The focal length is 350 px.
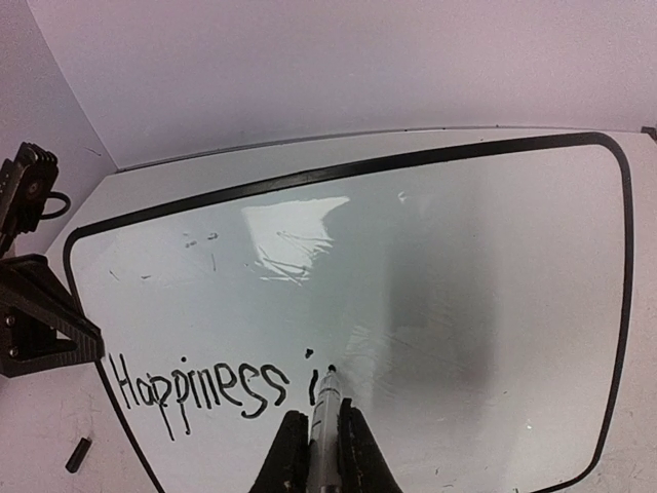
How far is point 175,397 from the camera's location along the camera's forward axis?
6.87 inches

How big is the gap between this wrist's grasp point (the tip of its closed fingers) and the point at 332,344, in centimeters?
6.2

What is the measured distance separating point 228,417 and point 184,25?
60.6 centimetres

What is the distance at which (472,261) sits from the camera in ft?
0.458

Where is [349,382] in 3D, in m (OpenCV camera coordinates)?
(0.013, 0.062, 0.158)

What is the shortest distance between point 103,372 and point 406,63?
0.536 meters

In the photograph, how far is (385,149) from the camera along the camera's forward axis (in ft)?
1.642

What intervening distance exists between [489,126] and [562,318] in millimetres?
469

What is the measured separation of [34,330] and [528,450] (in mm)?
309

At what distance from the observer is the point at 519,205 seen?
132 millimetres

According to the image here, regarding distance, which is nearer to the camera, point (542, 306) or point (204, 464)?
point (542, 306)

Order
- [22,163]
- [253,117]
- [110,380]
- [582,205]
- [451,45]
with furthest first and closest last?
1. [253,117]
2. [451,45]
3. [110,380]
4. [22,163]
5. [582,205]

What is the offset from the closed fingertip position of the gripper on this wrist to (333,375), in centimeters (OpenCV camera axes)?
(0.3, 0.7, 6.4)

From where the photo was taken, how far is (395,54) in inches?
18.67

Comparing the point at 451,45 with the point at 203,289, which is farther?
the point at 451,45

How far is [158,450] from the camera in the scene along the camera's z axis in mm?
188

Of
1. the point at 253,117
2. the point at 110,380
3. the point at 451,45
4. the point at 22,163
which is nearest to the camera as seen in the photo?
the point at 22,163

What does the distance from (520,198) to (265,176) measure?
1.462 feet

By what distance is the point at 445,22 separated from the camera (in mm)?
414

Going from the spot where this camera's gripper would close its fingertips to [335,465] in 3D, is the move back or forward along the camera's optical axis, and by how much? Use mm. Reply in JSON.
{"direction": "back", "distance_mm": 26}

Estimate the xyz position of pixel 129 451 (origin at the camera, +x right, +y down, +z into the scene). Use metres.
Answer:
(-0.182, 0.193, 0.267)

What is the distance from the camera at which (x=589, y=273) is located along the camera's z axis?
0.131m

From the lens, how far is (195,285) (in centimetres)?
15.7

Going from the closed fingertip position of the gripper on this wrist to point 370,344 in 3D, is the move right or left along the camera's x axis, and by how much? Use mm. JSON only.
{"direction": "right", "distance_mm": 20}

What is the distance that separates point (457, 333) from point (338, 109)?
0.507m

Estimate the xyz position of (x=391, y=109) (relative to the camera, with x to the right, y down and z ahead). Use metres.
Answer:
(0.117, -0.231, 0.547)

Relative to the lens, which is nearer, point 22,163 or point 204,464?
point 22,163
